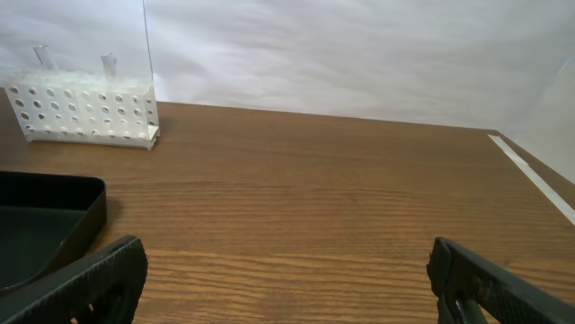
In the pointing direction, the distance still to close between the jaws and the black tray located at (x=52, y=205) is 6 inches.
To be in line with the black tray, the fingertips should slide 11 inches to the left.
